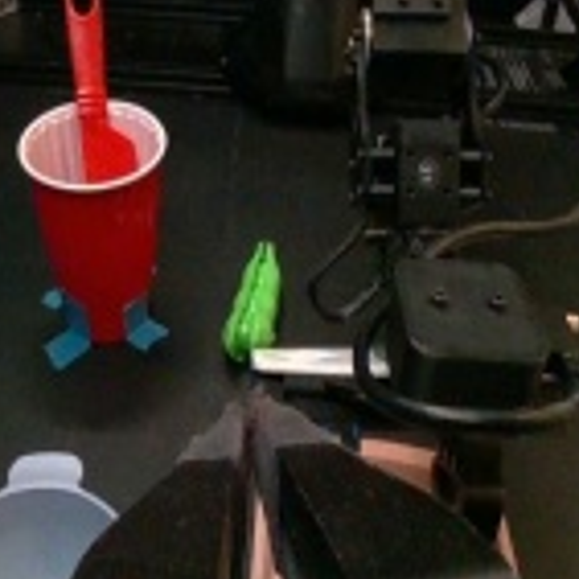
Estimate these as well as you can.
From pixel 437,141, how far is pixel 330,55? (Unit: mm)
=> 351 mm
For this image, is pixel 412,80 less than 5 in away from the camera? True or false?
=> false
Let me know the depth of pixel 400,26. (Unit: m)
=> 0.331 m
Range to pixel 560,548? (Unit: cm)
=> 41.3 cm
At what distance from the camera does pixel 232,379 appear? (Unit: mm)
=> 477 mm
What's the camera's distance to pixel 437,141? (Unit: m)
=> 0.337 m
